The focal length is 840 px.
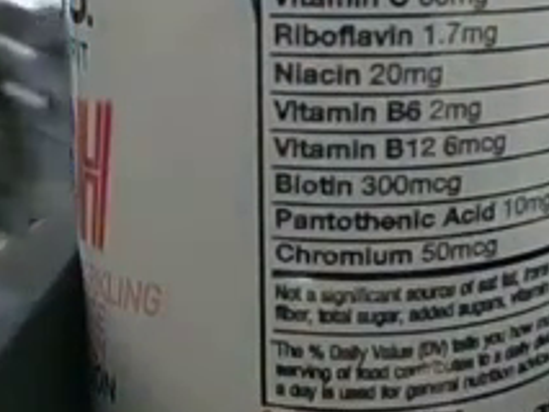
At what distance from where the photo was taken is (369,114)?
0.216 feet

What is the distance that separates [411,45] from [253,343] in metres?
0.028

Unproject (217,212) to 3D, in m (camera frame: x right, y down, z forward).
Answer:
(-0.005, 0.000, 0.070)

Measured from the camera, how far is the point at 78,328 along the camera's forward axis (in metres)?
0.087

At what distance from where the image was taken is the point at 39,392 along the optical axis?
0.256 ft

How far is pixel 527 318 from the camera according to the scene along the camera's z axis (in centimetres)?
7.5

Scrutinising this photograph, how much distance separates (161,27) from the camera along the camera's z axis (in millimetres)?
67

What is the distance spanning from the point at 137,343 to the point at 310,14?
0.034 m

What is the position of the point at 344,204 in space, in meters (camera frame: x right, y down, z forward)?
(0.006, 0.000, 0.068)

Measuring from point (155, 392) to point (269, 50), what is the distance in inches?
1.32

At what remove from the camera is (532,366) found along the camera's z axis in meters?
0.078

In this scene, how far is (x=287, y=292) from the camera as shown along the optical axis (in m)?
0.071

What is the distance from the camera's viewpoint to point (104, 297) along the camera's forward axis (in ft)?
0.262

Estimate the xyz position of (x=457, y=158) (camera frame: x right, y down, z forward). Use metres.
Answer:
(0.015, -0.004, 0.068)

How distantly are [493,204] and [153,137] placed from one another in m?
0.029

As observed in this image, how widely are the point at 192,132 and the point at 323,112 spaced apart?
0.011 m

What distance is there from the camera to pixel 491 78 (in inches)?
2.62
